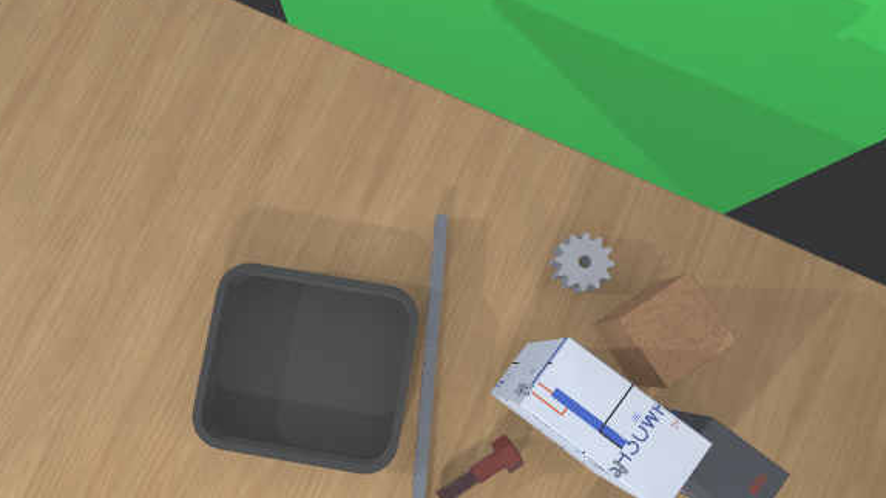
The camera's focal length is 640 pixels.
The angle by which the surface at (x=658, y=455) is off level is 0°.
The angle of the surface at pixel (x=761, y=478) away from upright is 90°.
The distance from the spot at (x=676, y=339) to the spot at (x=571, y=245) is 11 centimeters.
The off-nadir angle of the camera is 11°.
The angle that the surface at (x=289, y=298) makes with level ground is 0°.
